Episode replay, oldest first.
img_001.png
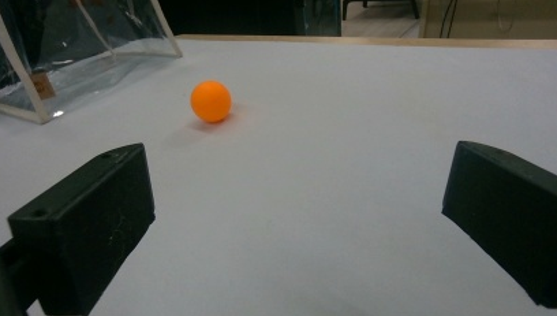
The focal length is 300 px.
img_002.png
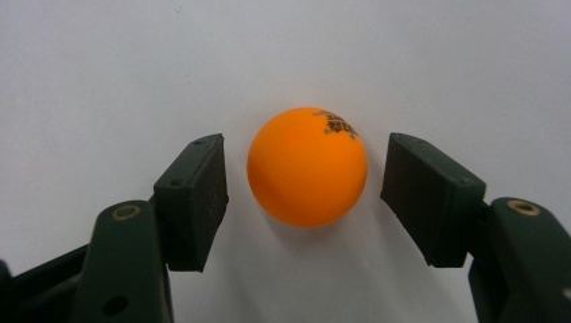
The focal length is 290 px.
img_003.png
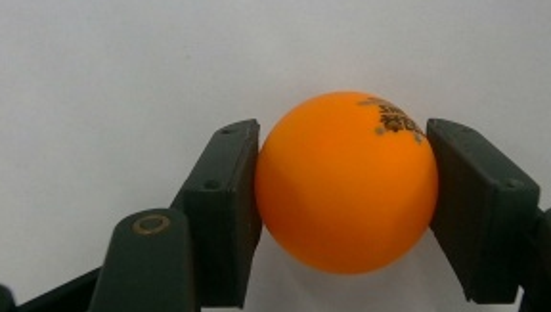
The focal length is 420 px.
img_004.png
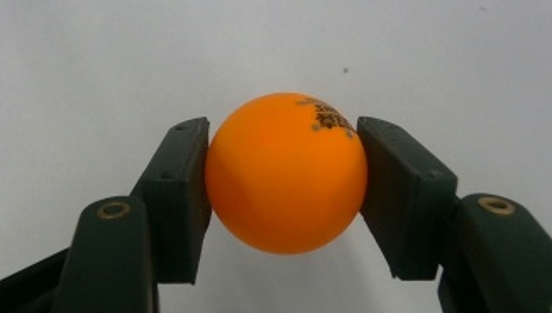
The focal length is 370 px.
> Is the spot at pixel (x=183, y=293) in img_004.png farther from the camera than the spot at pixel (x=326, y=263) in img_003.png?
yes
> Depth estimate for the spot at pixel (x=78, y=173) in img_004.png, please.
0.171 metres
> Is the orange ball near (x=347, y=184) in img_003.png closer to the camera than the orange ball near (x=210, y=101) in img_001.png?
yes
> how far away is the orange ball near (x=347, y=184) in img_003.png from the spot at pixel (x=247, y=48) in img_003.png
0.067 metres
